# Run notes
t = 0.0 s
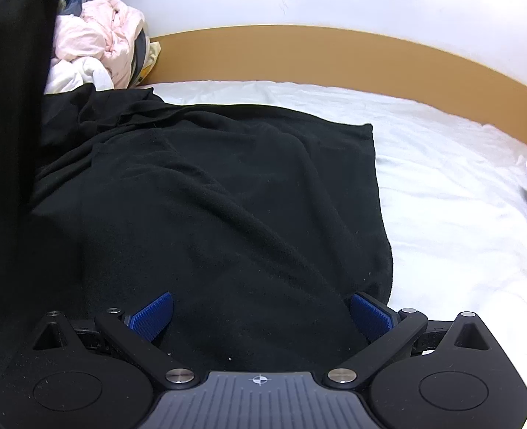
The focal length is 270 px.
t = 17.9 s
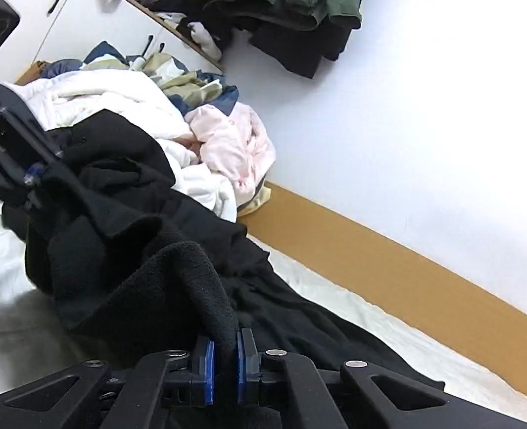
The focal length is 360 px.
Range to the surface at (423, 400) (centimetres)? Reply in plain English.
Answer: In camera coordinates, the surface at (423, 400) has a depth of 7.0 cm.
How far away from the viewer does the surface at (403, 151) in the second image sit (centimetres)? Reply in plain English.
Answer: The photo places the surface at (403, 151) in the second image at a depth of 98.7 cm.
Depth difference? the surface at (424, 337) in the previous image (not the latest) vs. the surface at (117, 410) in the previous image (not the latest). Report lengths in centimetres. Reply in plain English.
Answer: The surface at (424, 337) in the previous image (not the latest) sits deeper in the scene than the surface at (117, 410) in the previous image (not the latest), by 3.7 cm.
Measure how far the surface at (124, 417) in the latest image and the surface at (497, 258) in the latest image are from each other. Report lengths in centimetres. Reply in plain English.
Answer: Going straight from the surface at (124, 417) in the latest image to the surface at (497, 258) in the latest image covers 107.4 cm.
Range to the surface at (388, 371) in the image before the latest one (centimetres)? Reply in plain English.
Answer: The surface at (388, 371) in the image before the latest one has a depth from the camera of 5.4 cm.
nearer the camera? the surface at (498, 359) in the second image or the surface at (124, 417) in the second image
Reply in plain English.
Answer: Looking at the surface at (498, 359) in the second image and the surface at (124, 417) in the second image, what sits nearer the lens is the surface at (124, 417) in the second image.
